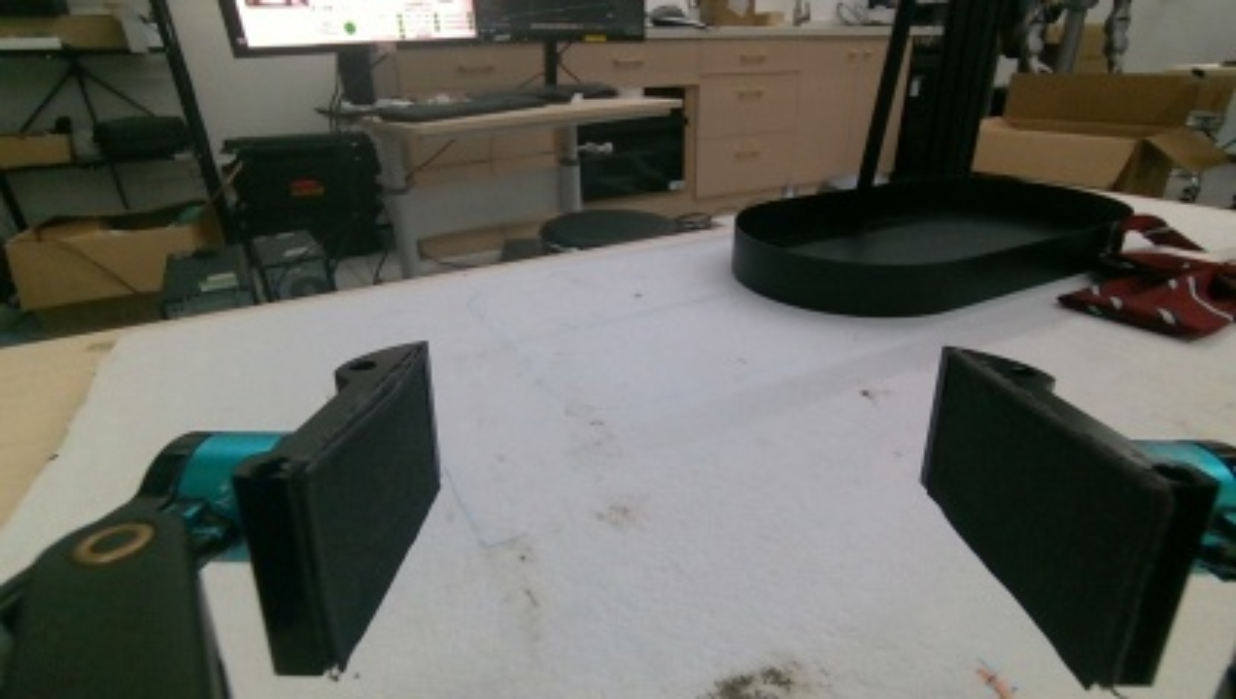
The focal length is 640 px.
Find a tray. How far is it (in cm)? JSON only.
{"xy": [934, 240], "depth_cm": 47.1}
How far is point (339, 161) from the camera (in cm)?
232.9
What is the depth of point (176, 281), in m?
1.351
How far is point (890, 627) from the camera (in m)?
0.162
